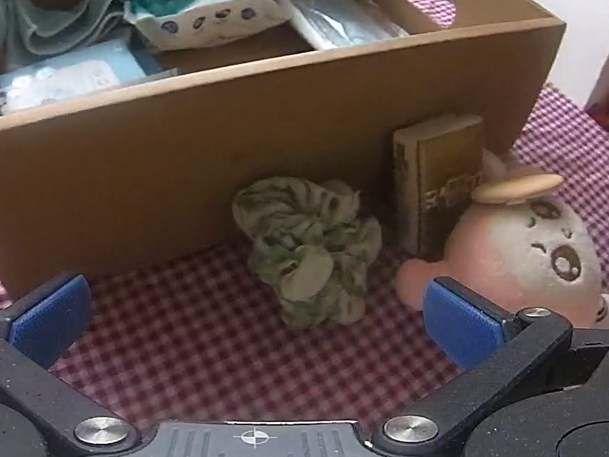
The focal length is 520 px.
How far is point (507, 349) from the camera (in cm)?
8.0
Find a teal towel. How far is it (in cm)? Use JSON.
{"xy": [47, 22], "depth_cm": 39.3}
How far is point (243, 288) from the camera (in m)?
0.271
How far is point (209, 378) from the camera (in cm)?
23.3
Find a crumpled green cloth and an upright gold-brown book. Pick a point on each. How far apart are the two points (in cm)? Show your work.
Crumpled green cloth: pixel (308, 242), depth ≈ 23.8 cm
Upright gold-brown book: pixel (440, 179), depth ≈ 27.1 cm
Difference in the image plane ≈ 8.0 cm
Depth difference = 27.1 - 23.8 = 3.3 cm
Total distance = sqrt(difference in the image plane^2 + depth difference^2) = sqrt(8.0^2 + 3.3^2) = 8.7 cm
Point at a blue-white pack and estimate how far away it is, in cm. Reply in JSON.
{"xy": [68, 78], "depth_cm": 35.0}
